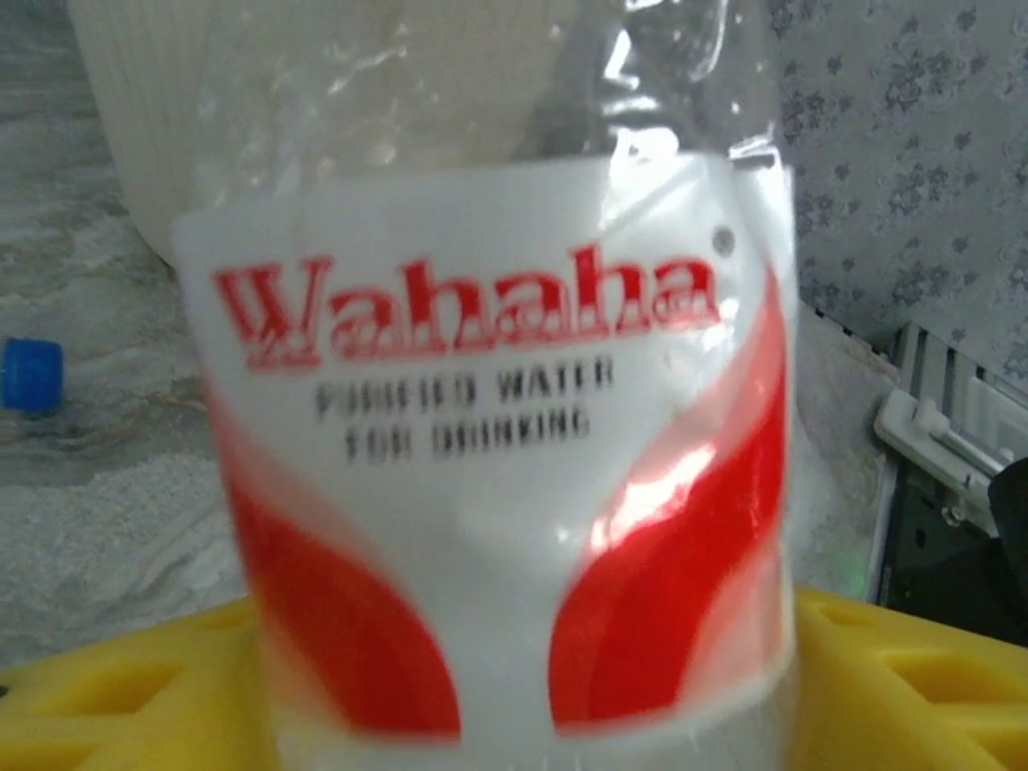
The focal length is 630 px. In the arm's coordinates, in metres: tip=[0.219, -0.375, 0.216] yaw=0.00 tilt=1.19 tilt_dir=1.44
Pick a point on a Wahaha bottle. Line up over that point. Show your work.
Wahaha bottle: pixel (498, 482)
Going straight down, the gripper lands at: (530, 623)
Gap right in the image ~ -0.017 m
Gap up in the image ~ -0.005 m (measured parallel to the ground, though from here the point appears above the landing spot)
Image right, in the arm's axes = (cos(yaw), sin(yaw)) = (cos(0.00), sin(0.00)) = (1.000, 0.000)
Image up, in the arm's axes = (-sin(yaw), cos(yaw)) = (0.000, 1.000)
Move = gap right * image right + gap up * image up = -0.017 * (1.000, 0.000) + (-0.005) * (0.000, 1.000) = (-0.017, -0.005) m
Target = tip + move = (0.219, -0.375) + (-0.017, -0.005) = (0.202, -0.380) m
Length of the move = sqrt((-0.017)**2 + (-0.005)**2) = 0.018 m
Lined up already (within 0.02 m)? 0.018 < 0.02, so yes
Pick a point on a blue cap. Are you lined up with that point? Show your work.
Blue cap: pixel (29, 373)
Going straight down, the gripper lands at: (530, 623)
Gap right in the image ~ -0.166 m
Gap up in the image ~ 0.137 m
Image right, in the arm's axes = (cos(yaw), sin(yaw)) = (cos(0.00), sin(0.00)) = (1.000, 0.000)
Image up, in the arm's axes = (-sin(yaw), cos(yaw)) = (0.000, 1.000)
Move = gap right * image right + gap up * image up = -0.166 * (1.000, 0.000) + 0.137 * (0.000, 1.000) = (-0.166, 0.137) m
Target = tip + move = (0.219, -0.375) + (-0.166, 0.137) = (0.053, -0.238) m
Length of the move = sqrt((-0.166)**2 + 0.137**2) = 0.215 m
Lined up (within 0.02 m)? 0.215 >= 0.02, so no
